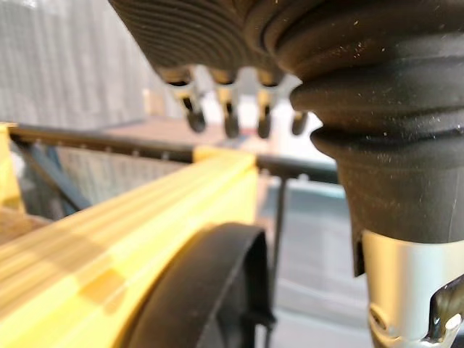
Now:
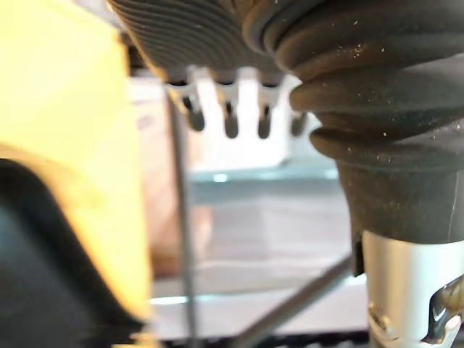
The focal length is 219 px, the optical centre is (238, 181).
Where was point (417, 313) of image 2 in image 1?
on the gripper
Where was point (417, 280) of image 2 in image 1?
on the gripper
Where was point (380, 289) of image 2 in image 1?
on the gripper
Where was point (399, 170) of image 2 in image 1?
on the gripper
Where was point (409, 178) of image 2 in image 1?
on the gripper
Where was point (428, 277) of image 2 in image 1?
on the gripper
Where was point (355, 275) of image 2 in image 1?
on the gripper
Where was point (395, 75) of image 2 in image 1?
on the gripper
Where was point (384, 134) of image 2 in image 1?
on the gripper
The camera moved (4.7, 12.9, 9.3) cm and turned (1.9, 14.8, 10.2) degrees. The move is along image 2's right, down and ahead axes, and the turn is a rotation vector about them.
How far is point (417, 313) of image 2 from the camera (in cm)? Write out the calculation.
In image 1: it moves with the camera, so can't triangulate
Estimated depth ≈ 6.0 cm
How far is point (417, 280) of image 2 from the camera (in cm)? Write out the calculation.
In image 1: it moves with the camera, so can't triangulate
Estimated depth ≈ 5.9 cm
